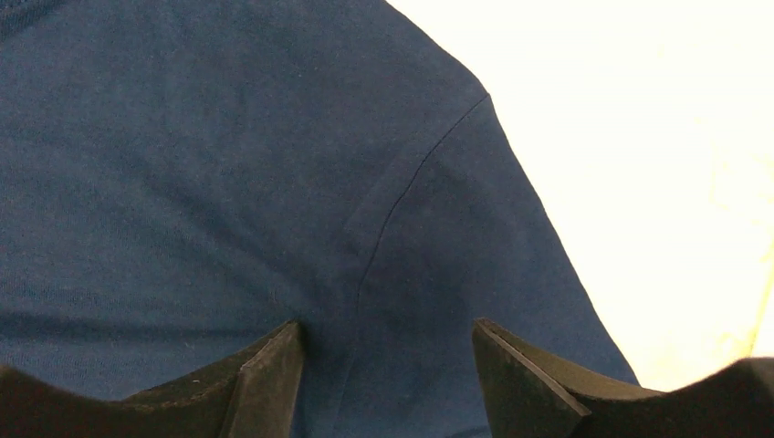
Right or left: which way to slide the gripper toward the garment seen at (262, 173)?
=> left
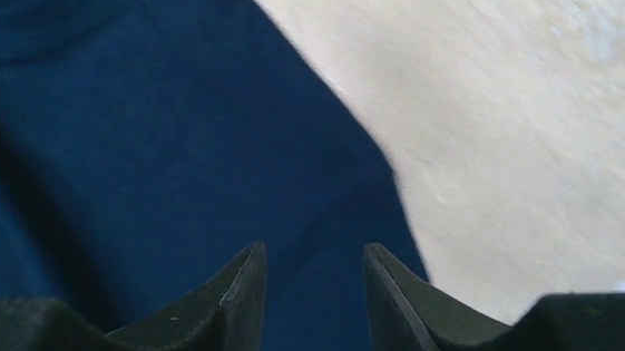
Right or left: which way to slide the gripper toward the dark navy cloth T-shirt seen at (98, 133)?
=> left
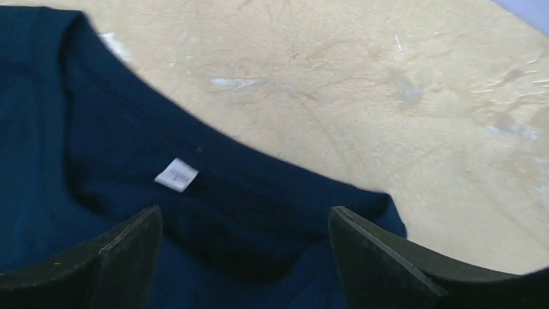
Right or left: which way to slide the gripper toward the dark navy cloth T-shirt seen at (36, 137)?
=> left
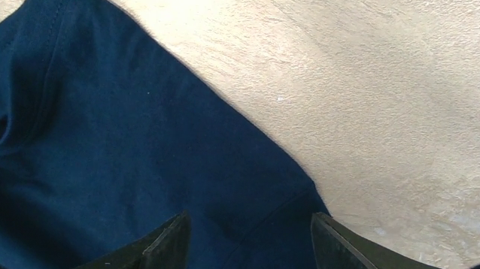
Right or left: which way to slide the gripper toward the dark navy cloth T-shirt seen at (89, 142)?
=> left
